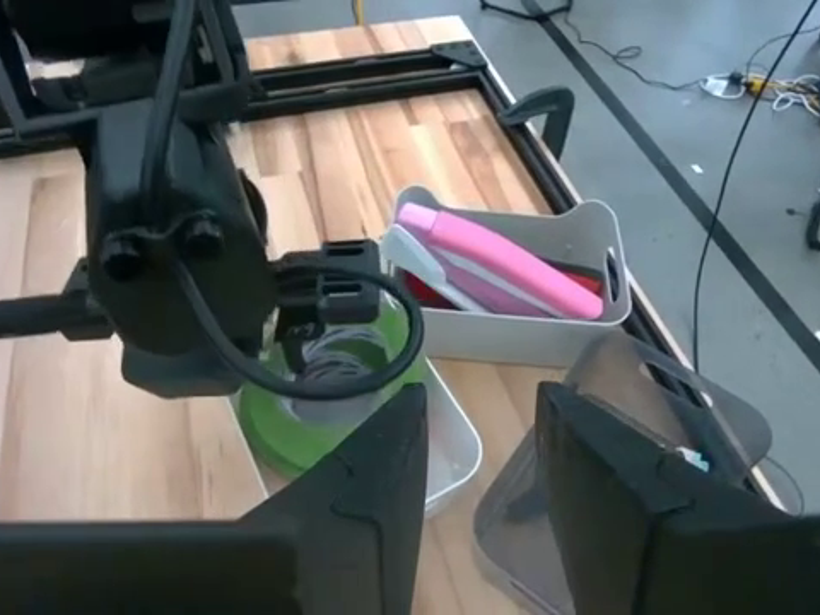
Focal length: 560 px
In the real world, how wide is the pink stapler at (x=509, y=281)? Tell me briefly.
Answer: Just about 2.1 in.
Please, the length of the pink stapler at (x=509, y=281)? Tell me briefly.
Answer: Around 6.1 in long.
